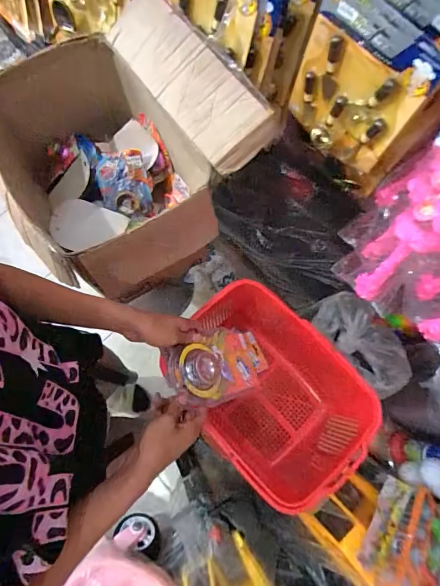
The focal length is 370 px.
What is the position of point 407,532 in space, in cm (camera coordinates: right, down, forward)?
(45.5, 58.3, 100.1)

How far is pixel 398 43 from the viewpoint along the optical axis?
0.518m

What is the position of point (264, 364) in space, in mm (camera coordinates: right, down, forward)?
(109, 180, 978)

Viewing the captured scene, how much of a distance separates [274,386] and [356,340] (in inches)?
9.62

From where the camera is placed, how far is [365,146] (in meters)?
0.681

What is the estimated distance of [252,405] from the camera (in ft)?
3.143

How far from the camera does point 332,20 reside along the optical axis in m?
0.564

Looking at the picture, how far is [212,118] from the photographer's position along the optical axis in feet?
2.145

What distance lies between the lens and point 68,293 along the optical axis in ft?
1.774

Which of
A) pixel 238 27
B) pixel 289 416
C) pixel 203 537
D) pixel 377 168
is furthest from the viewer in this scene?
pixel 203 537

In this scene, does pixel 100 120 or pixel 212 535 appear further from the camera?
pixel 212 535

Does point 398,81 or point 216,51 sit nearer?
point 398,81

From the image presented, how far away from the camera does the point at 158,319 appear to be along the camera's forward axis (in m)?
0.602

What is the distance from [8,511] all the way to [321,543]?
0.976 m

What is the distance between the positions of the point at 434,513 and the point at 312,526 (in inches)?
12.28

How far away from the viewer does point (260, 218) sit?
1.179m

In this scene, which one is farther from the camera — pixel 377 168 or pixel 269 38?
pixel 377 168

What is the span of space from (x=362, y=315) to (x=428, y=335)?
0.207m

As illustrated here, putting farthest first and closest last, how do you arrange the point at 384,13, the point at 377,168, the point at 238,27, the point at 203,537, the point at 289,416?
the point at 203,537
the point at 289,416
the point at 377,168
the point at 238,27
the point at 384,13

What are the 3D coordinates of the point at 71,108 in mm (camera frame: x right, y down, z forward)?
(-408, -507, 948)

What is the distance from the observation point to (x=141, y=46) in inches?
28.15

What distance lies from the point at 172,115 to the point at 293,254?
0.644 m

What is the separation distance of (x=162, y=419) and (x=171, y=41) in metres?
0.692
